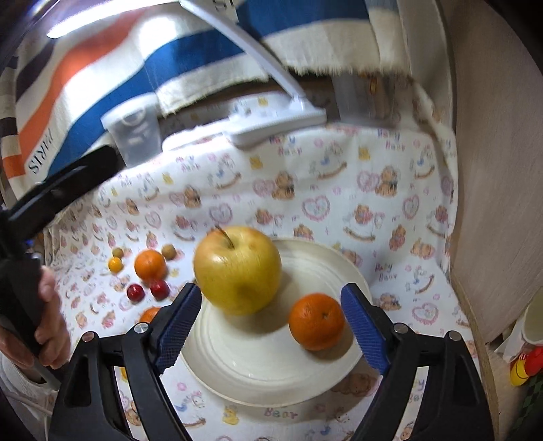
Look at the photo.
[INFO] farther item, the striped blanket seen at [199, 63] vs the orange seen at [315, 319]: striped blanket
[INFO] the apple seen at [236, 262] ↔ the striped blanket seen at [199, 63] distance (metres): 0.282
[INFO] the apple seen at [236, 262] observed depth (metres): 0.171
